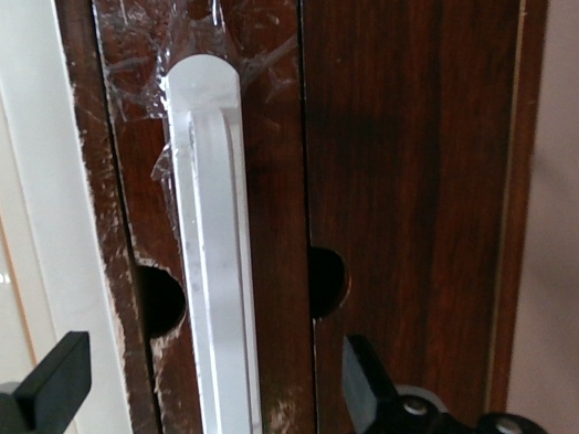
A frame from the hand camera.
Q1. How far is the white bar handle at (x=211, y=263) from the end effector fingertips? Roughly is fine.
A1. 1 in.

